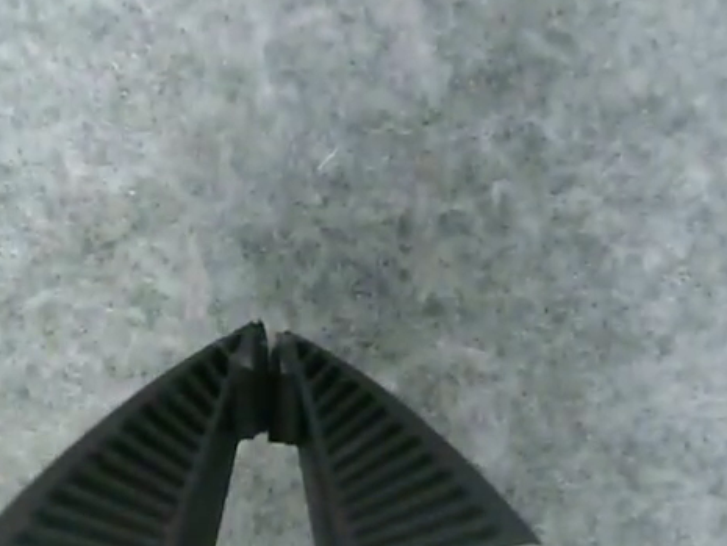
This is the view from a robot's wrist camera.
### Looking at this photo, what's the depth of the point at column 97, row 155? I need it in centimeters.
13.6 cm

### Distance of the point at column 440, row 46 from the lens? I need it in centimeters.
13.8 cm

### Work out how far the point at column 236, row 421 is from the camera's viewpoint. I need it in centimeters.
11.5 cm

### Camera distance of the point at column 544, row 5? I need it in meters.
0.138 m

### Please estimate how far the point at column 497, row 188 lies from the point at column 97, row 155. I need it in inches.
3.1 in

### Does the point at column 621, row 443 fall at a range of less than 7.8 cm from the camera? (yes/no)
no

